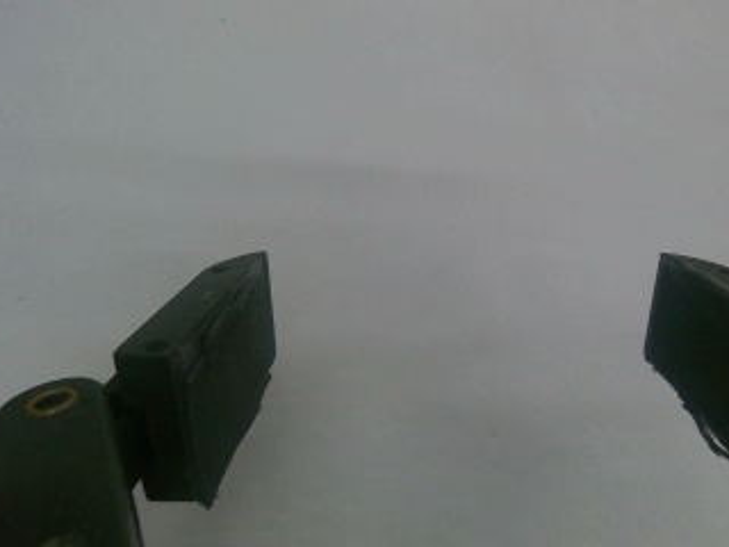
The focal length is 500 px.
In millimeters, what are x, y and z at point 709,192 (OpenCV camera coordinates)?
(129, -30, 173)

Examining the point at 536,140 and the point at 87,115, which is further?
the point at 536,140

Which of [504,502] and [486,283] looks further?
[486,283]

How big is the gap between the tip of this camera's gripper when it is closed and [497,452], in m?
0.04

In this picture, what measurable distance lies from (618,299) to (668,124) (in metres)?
0.10

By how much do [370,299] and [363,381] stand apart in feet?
0.07

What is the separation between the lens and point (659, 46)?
219 mm

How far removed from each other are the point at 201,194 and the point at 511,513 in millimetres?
115

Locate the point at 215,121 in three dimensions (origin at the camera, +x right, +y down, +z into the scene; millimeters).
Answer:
(-46, -47, 158)

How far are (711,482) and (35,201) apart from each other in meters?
0.19

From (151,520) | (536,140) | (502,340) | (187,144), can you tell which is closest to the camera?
(151,520)

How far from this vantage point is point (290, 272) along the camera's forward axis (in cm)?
13.5

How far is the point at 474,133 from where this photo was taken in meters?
0.17

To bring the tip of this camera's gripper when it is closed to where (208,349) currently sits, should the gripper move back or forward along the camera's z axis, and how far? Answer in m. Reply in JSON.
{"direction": "back", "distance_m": 0.043}

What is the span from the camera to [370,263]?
5.48 inches

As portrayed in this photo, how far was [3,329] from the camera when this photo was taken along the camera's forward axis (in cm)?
12.0

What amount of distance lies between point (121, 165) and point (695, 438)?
0.17m

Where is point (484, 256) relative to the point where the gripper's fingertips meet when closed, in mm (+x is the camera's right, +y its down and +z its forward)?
(15, -7, 35)

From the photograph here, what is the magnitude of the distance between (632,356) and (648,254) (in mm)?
40

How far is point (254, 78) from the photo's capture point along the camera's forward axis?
0.17 meters

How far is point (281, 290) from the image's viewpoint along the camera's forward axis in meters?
0.13

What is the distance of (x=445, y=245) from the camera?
14.5cm

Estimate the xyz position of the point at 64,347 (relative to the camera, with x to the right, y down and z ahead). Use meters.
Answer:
(-0.068, 0.017, 0.119)

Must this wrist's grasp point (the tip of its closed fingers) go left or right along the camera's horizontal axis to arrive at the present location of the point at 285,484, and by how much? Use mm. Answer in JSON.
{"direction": "left", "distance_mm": 37}

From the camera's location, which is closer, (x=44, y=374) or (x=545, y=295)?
(x=44, y=374)

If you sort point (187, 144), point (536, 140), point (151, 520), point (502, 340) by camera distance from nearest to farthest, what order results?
point (151, 520), point (502, 340), point (187, 144), point (536, 140)

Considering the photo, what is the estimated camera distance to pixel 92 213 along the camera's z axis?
137 millimetres
